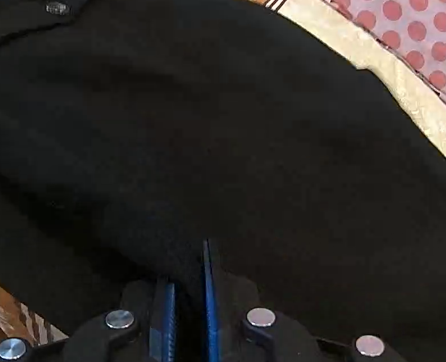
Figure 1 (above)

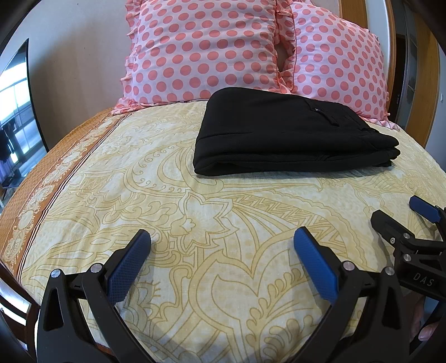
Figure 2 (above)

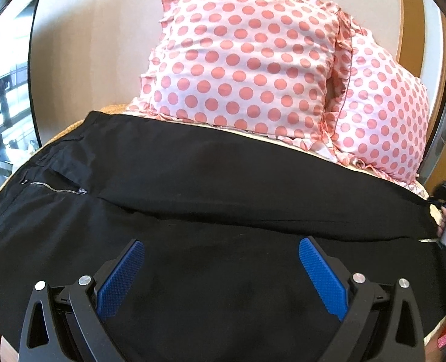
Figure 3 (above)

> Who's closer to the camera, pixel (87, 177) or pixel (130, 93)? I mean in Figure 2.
pixel (87, 177)
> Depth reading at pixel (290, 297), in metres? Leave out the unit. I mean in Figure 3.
0.131
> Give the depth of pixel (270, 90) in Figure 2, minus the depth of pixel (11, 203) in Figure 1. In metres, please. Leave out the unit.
0.284
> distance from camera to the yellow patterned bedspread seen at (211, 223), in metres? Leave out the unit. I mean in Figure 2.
0.128
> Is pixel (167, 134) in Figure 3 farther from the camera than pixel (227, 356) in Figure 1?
Yes.
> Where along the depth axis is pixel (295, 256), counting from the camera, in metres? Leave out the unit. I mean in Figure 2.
0.103
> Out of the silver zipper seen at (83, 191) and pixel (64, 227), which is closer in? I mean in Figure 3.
pixel (64, 227)
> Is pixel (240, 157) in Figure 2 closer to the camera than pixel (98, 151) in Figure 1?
No.
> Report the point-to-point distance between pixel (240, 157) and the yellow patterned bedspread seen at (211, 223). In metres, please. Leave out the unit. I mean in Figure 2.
0.067
